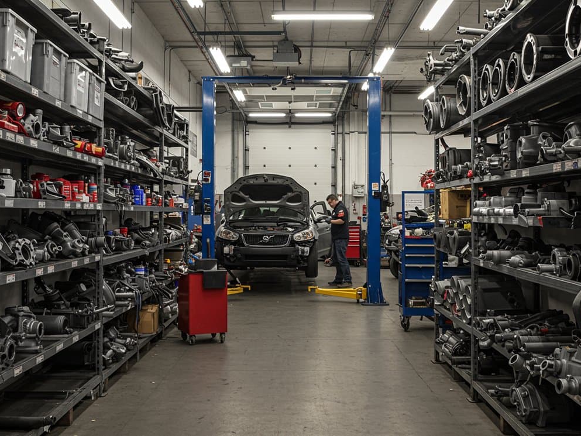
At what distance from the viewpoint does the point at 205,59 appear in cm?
1331

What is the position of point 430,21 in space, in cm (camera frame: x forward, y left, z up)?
(776, -207, 291)

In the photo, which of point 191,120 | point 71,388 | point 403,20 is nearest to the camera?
point 71,388

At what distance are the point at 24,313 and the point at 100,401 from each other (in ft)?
3.58

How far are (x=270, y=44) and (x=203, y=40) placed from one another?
1.92 meters

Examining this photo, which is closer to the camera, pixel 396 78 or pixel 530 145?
pixel 530 145

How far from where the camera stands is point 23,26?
10.1 ft

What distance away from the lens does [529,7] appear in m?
3.08

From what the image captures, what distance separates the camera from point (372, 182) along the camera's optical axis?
8.46m

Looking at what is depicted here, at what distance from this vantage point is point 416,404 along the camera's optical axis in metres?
4.04

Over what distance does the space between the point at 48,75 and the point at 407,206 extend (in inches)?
530

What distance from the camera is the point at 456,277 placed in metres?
4.77

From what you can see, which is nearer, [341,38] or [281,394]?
[281,394]

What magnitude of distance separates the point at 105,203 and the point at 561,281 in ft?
12.1

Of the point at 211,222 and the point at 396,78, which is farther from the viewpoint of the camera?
the point at 396,78

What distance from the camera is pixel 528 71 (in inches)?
126

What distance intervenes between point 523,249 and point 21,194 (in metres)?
3.48

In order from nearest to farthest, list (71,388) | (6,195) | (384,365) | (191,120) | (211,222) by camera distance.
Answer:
(6,195) → (71,388) → (384,365) → (211,222) → (191,120)

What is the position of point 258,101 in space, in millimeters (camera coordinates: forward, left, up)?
(13276, 784, 2916)

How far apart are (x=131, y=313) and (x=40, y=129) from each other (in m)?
2.97

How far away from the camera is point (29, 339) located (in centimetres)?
341

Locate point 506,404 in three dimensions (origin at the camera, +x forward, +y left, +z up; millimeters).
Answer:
(3575, -1484, -1282)

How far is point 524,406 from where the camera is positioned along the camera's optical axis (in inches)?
125
